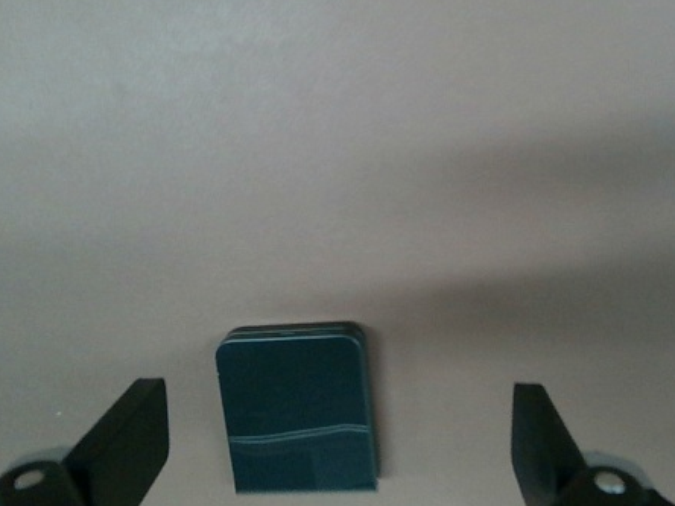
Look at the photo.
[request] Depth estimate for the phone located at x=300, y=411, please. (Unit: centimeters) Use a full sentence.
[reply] The z-distance from the camera to the phone located at x=300, y=411 is 28.2 centimeters.
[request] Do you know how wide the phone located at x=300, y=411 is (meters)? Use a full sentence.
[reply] A gripper closing on the phone located at x=300, y=411 needs an opening of about 0.074 meters.
